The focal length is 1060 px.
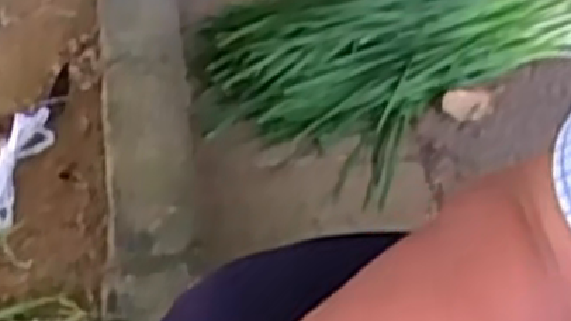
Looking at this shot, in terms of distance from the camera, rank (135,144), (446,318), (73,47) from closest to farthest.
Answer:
(446,318)
(135,144)
(73,47)

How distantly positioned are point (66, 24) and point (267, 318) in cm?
75.8

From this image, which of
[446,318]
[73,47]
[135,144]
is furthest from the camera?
[73,47]

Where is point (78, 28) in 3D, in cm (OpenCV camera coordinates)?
(-22.3, -14.1, 113.5)

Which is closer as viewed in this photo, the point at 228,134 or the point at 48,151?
the point at 48,151

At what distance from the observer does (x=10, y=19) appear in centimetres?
116.1

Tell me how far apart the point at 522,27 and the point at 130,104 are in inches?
18.41

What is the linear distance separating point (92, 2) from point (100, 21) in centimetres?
3.5

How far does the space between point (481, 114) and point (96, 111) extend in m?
0.42

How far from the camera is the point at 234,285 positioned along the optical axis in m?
0.45

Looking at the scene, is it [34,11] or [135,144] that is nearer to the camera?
[135,144]

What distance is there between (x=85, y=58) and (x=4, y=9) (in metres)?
0.13

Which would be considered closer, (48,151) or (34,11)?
(48,151)

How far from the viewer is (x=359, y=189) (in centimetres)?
110.4

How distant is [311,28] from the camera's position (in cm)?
120.5

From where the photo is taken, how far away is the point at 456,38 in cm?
120.1

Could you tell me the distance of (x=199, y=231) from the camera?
931 millimetres

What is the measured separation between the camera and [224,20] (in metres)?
1.25

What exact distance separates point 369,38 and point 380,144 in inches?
5.16

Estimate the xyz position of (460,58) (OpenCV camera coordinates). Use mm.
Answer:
(195, -114, 1199)

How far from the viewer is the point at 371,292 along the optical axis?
0.36 meters

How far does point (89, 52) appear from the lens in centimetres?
111.1

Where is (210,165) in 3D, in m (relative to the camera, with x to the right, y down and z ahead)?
(-0.081, 0.005, 1.135)
